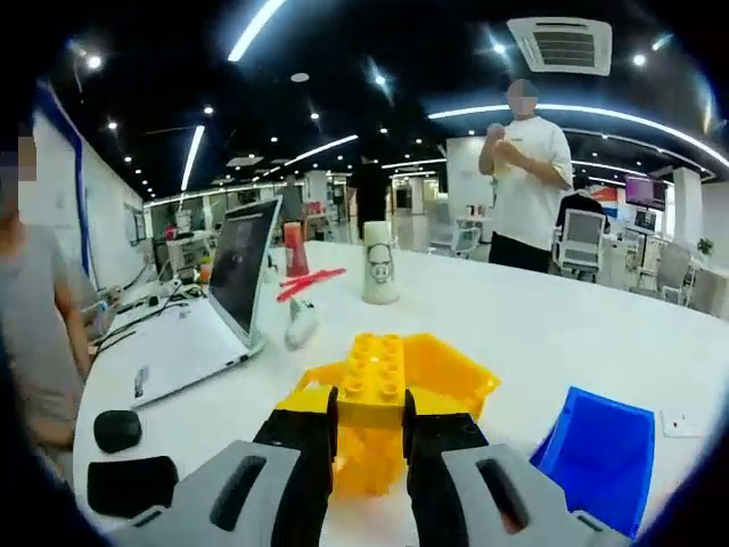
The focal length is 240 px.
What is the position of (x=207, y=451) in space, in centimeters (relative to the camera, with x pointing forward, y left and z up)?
(16.2, 17.6, -19.3)

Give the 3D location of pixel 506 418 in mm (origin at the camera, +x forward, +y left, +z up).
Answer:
(202, -154, -161)

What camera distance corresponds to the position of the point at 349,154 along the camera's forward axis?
15.589 ft

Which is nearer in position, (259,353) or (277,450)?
(277,450)

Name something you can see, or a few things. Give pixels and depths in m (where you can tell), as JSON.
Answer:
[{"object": "person", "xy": [530, 171], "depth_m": 0.774}, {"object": "black mouse", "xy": [117, 430]}, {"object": "blue bin", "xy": [604, 450]}, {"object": "yellow bin", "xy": [456, 376], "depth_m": 0.204}, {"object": "yellow studded block", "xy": [376, 376], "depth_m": 0.106}, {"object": "white cup", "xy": [379, 262], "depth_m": 0.514}]

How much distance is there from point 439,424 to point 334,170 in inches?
214.88

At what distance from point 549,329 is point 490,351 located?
0.153 m

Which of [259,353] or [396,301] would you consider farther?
[396,301]

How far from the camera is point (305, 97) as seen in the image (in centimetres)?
262.1

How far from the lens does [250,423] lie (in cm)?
21.6

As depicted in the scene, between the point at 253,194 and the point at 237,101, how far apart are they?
2.857 metres

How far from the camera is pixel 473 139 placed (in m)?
3.991

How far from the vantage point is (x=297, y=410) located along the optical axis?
0.079 meters

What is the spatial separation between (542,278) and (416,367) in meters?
0.621

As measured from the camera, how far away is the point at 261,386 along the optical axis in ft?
0.919

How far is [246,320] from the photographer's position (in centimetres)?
34.5

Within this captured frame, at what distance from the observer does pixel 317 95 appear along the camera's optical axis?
102.51 inches
